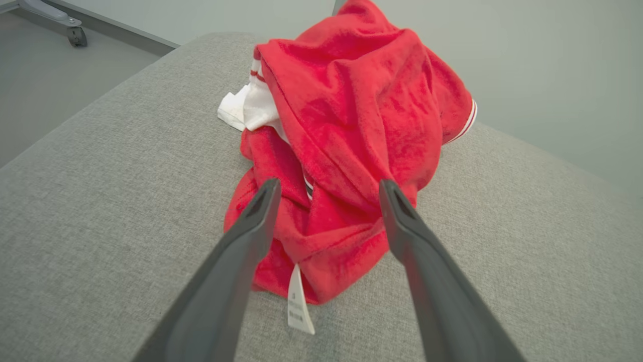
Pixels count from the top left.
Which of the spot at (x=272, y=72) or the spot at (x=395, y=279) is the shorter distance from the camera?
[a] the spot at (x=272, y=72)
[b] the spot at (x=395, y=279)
[a] the spot at (x=272, y=72)
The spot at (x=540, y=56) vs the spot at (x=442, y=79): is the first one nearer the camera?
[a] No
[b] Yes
[a] No
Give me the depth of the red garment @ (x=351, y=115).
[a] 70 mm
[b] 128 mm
[b] 128 mm
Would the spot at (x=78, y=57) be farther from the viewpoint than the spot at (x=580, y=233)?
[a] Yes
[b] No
[a] Yes
